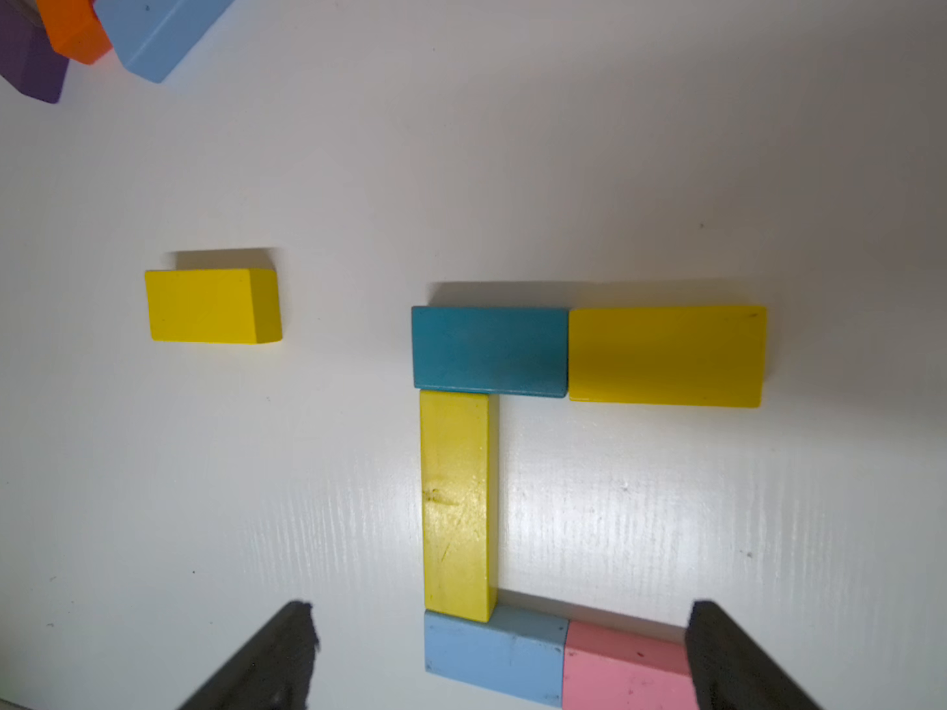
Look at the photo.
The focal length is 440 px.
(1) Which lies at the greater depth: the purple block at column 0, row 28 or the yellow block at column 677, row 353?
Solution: the purple block
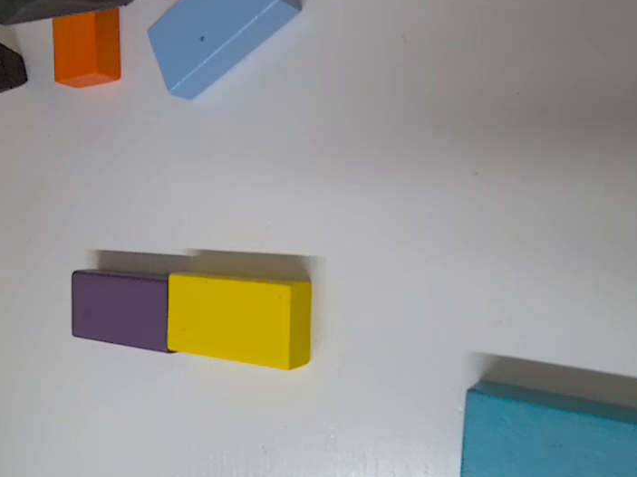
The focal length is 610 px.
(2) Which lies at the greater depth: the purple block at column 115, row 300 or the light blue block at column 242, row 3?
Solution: the purple block
